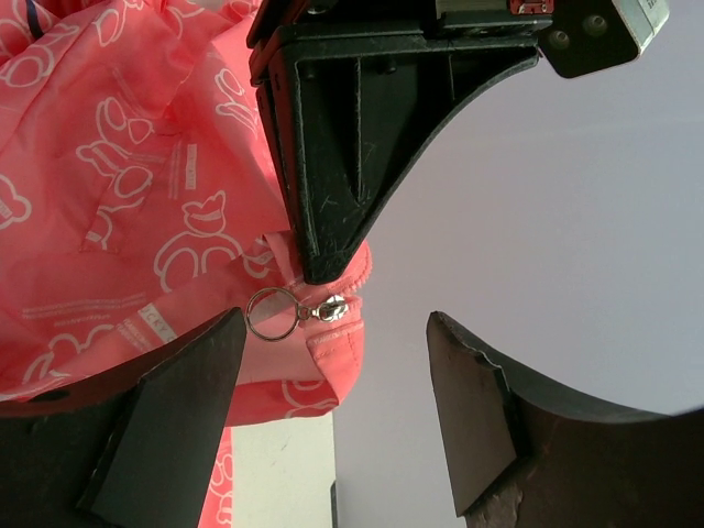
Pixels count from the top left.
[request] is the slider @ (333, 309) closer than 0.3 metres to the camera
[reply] yes
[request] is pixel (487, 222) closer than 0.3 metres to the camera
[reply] no
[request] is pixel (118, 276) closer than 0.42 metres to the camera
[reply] yes
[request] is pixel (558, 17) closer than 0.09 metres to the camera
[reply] no
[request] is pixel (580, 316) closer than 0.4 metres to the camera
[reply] no
